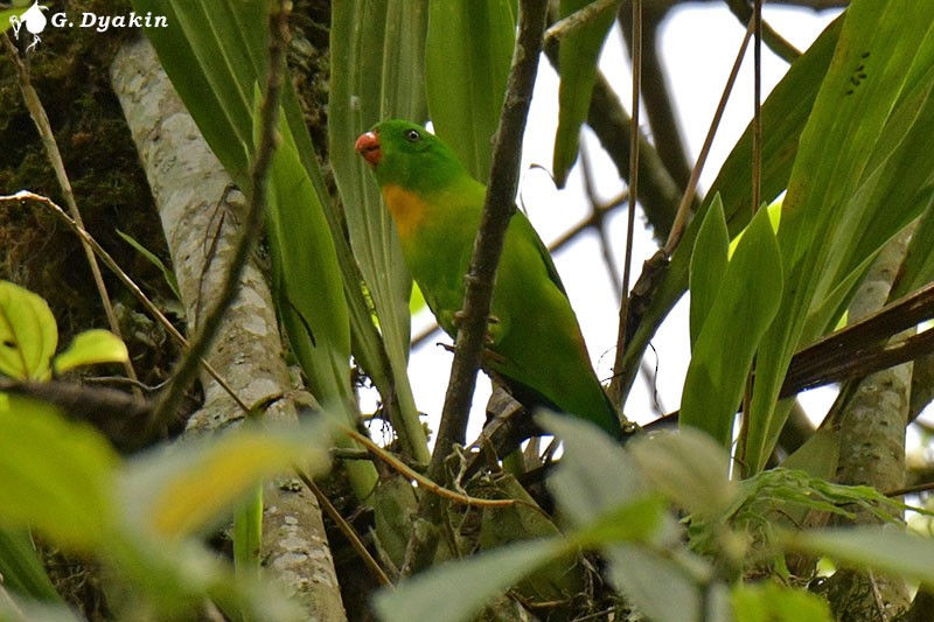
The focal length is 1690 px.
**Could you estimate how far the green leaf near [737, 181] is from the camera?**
557 millimetres

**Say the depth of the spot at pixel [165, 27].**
556 millimetres

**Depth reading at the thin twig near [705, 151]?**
552 millimetres

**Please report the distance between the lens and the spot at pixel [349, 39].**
581 millimetres

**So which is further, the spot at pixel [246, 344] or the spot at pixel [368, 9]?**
The spot at pixel [368, 9]

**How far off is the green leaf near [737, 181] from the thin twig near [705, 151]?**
16 millimetres

